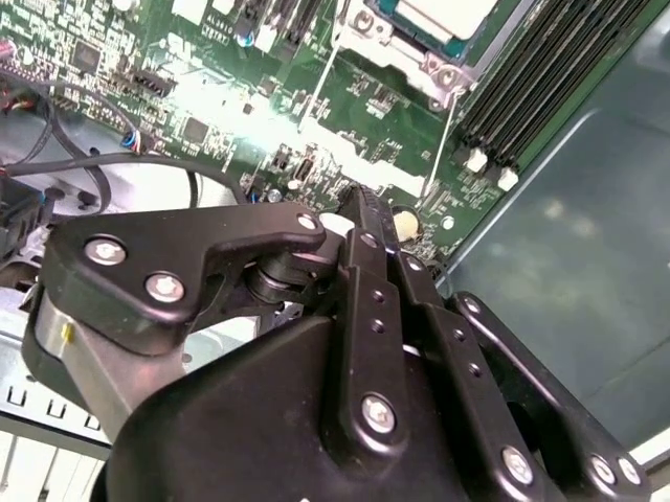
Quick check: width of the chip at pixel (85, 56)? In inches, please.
0.5 inches

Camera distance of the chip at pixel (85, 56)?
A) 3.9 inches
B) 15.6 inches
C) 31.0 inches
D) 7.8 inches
D) 7.8 inches

